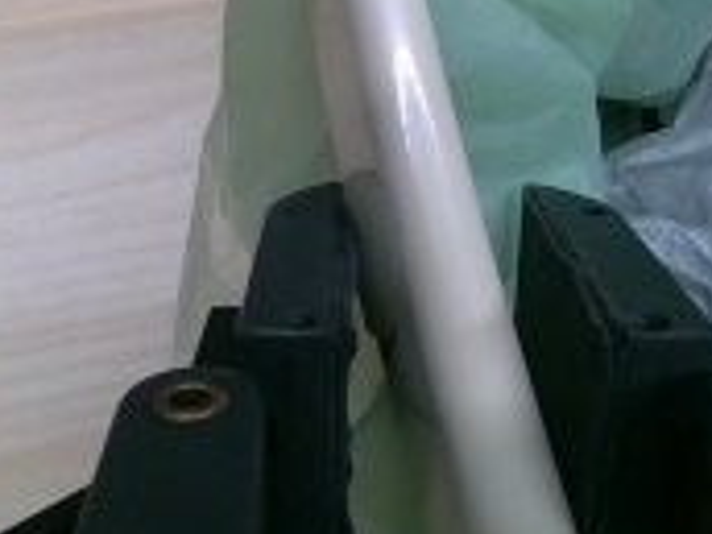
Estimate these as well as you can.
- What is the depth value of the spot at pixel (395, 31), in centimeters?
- 8.5 centimeters.
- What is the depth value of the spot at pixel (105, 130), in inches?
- 9.4 inches.
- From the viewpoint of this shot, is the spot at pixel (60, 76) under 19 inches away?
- Yes.
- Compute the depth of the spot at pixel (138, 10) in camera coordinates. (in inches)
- 10.0 inches.
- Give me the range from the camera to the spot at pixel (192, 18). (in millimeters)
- 256 millimeters.
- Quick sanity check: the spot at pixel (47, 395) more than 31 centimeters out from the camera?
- No.
